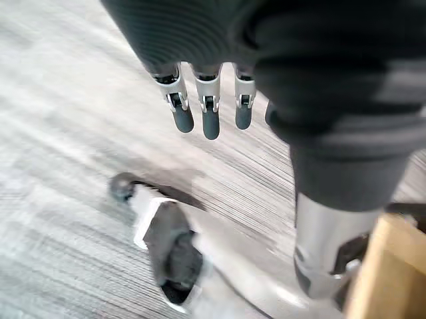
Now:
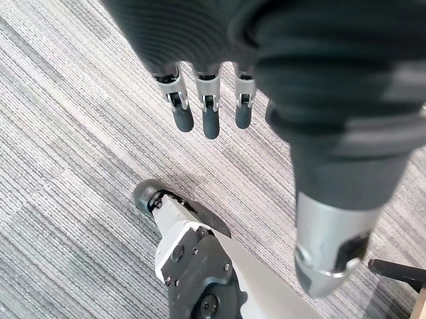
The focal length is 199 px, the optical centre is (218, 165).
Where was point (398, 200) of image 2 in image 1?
hidden
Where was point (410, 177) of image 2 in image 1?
hidden
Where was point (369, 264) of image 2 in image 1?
hidden
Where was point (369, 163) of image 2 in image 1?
on the gripper
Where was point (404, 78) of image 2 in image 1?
on the gripper
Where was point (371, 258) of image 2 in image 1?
hidden
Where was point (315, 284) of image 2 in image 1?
on the gripper
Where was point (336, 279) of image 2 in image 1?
on the gripper
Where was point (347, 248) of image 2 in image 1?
on the gripper
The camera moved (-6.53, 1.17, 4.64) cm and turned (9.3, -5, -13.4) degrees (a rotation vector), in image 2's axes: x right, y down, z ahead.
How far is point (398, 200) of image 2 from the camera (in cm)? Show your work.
Match in image 1: hidden, so can't triangulate
Estimated depth ≈ 52.4 cm
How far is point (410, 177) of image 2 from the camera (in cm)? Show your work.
Match in image 1: hidden, so can't triangulate
Estimated depth ≈ 54.6 cm
